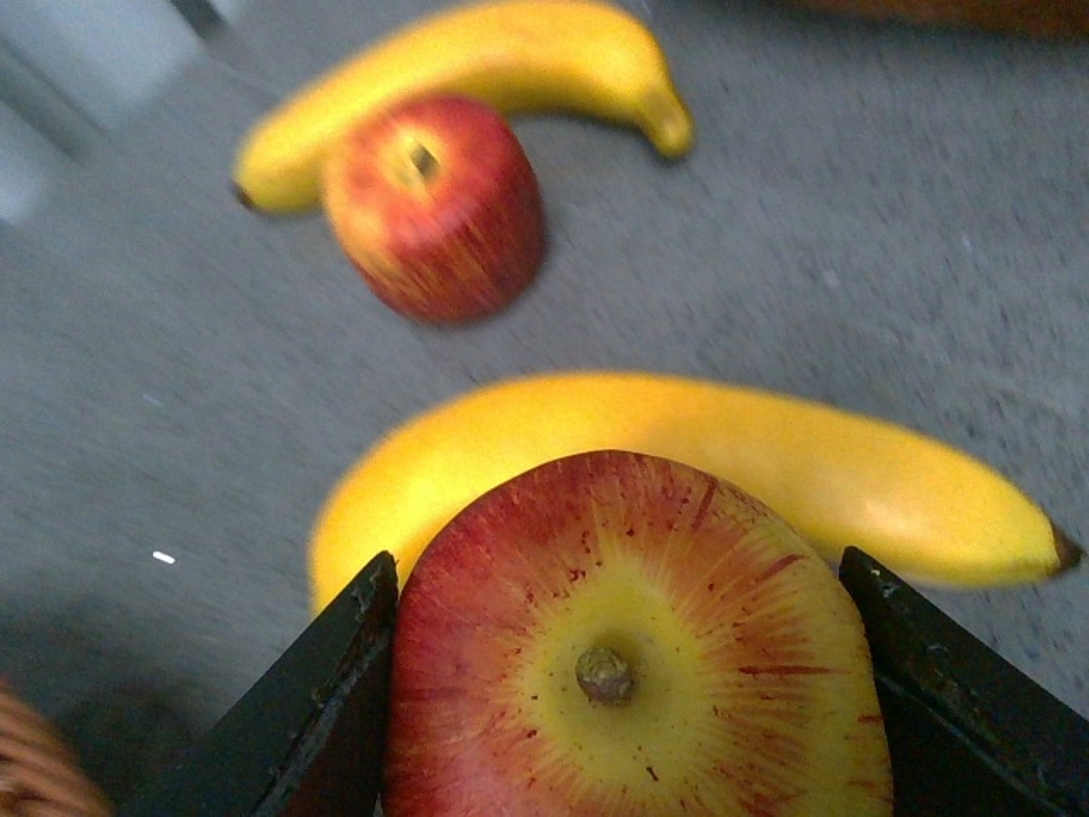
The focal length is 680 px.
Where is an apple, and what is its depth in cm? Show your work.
Location: (621, 639)
Opposite edges: (395, 634), (863, 634)
Size in the image = 863 - 395 = 468 px
Actual size ~ 5.5 cm
Depth = focal length * actual size / size in the image = 680 * 5.5 / 468 = 8.0 cm
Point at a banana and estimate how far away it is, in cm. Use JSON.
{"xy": [519, 55], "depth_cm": 26.0}
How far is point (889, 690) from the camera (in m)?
0.080
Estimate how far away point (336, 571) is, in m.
0.185
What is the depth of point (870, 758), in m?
0.072
